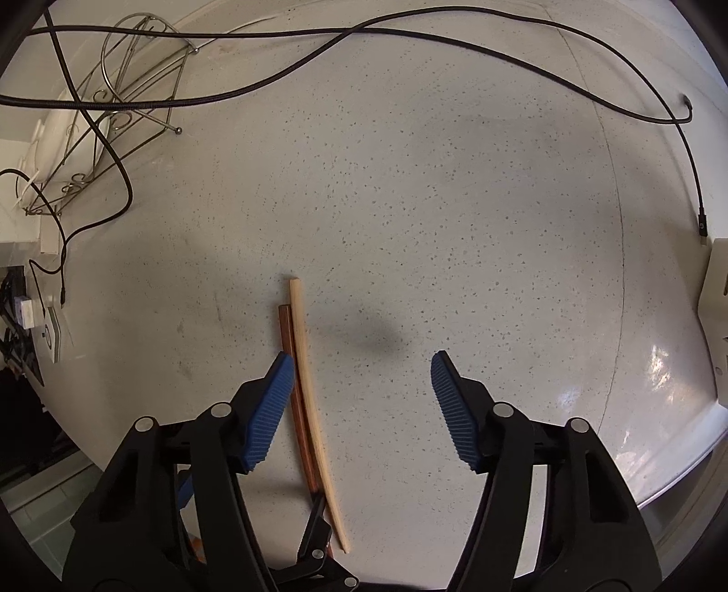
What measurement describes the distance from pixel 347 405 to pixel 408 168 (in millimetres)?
135

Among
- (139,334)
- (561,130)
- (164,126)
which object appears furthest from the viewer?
(139,334)

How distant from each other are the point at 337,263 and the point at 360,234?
0.019m

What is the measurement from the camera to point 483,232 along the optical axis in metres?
0.130

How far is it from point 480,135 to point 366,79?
7.4 cm

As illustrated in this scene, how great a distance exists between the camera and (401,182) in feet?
0.443

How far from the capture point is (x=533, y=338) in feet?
0.424

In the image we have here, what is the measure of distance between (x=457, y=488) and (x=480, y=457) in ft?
0.415

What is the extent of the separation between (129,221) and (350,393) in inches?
9.04

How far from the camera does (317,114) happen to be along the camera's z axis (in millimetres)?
139

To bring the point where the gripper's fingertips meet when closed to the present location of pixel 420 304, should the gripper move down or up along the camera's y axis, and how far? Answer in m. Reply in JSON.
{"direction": "up", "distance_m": 0.028}

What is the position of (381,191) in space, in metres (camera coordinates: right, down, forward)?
(0.010, -0.050, 0.138)

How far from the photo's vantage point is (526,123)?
0.386 feet

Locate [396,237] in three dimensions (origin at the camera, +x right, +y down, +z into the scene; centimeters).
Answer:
(1.8, -2.5, 13.8)

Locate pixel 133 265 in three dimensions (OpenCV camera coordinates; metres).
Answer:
(-0.193, -0.019, 0.177)

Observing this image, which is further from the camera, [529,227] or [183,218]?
[183,218]

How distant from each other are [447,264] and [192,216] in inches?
6.47

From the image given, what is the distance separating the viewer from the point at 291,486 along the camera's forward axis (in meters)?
0.168

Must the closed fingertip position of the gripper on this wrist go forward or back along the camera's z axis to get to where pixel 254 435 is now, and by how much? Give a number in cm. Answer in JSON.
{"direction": "back", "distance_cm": 6.2}

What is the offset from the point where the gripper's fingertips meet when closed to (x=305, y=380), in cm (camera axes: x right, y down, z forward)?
(-3.3, 1.6, 2.2)

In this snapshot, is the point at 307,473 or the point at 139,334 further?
the point at 139,334

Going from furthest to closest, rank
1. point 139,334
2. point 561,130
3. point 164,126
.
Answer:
point 139,334 > point 164,126 > point 561,130

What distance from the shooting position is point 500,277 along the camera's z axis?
0.130 meters

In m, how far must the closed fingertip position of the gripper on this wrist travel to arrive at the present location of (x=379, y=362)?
0.019

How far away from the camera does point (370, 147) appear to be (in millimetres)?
136

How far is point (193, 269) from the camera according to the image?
164 millimetres
